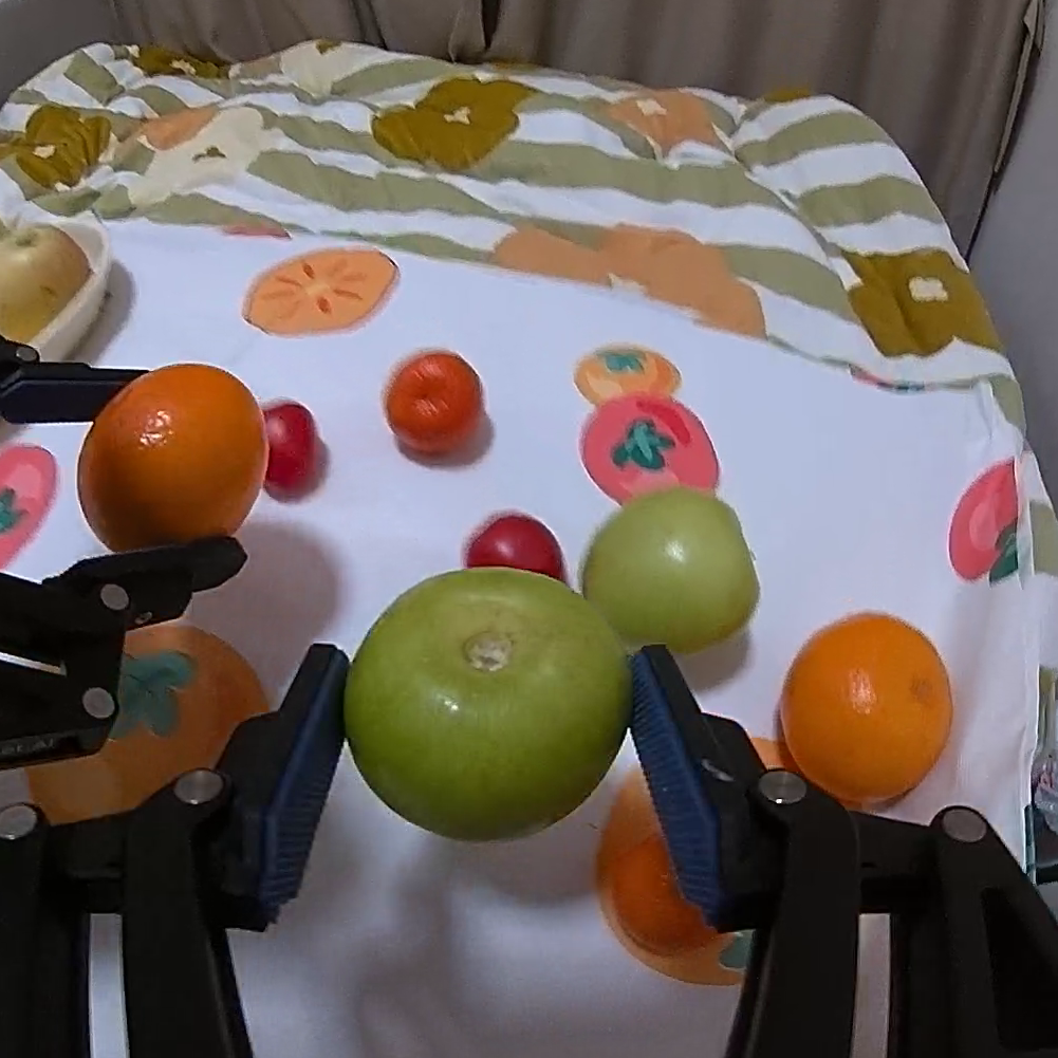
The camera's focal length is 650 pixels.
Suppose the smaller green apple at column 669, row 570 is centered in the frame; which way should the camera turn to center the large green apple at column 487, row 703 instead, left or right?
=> left
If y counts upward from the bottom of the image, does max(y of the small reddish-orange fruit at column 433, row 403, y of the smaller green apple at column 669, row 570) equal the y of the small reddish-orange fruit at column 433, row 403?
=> yes
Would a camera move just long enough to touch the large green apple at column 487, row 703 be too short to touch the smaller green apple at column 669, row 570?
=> yes
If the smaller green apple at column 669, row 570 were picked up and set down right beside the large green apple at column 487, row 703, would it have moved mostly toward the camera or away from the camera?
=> toward the camera
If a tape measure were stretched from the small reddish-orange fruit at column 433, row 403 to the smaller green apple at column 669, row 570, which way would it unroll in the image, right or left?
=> right
